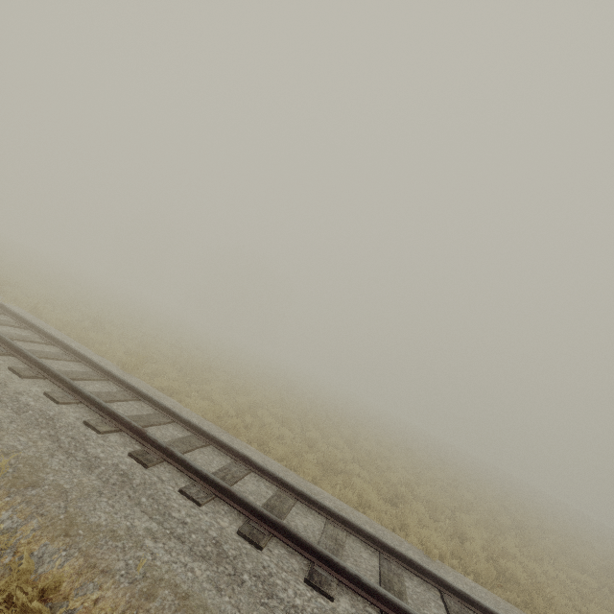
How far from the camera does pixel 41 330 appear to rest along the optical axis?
8453mm

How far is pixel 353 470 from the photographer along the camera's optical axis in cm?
1115

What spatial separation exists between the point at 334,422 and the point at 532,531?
10862 millimetres

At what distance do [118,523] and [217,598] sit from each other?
1484 millimetres

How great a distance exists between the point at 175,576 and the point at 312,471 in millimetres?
5845

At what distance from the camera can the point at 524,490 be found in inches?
1248

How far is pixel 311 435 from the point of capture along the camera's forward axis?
12.8 metres

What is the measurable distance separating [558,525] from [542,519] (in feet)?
9.72

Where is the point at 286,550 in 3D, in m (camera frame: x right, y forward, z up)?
(-0.30, 4.48, -3.55)

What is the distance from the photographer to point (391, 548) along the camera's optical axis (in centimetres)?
555

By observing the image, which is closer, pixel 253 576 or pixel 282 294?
pixel 253 576

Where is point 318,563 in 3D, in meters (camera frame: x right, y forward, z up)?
(0.16, 4.39, -3.67)

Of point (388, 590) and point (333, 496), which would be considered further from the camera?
point (333, 496)

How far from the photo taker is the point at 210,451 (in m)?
6.50

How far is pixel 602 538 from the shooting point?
887 inches

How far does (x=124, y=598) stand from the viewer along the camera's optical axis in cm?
301

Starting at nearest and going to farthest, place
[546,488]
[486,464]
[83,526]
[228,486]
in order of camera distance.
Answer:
1. [83,526]
2. [228,486]
3. [486,464]
4. [546,488]

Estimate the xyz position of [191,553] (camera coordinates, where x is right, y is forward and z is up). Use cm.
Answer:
(-145, 384, -308)

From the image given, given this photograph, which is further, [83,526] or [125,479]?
[125,479]

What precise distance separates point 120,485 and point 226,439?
12.3ft

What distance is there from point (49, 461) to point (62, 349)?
4.96 meters

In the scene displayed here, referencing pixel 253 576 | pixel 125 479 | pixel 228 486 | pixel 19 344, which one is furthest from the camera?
pixel 19 344
